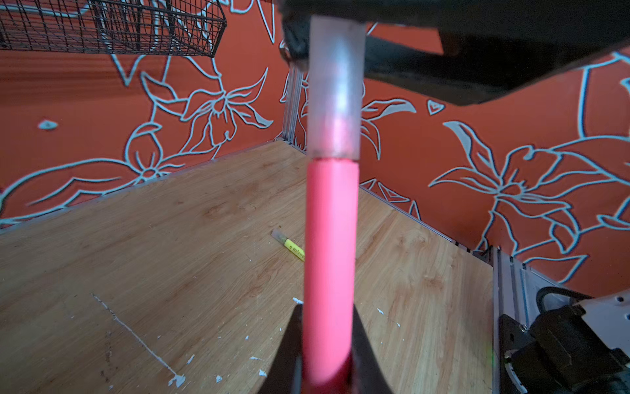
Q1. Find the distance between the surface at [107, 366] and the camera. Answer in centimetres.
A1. 25.8 centimetres

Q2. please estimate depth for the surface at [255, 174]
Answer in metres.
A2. 0.606 metres

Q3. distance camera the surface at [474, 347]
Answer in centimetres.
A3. 37.1 centimetres

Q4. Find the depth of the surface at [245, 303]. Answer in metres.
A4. 0.344 metres

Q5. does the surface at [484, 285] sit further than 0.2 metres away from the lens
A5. yes

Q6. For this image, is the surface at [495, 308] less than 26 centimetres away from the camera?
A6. no

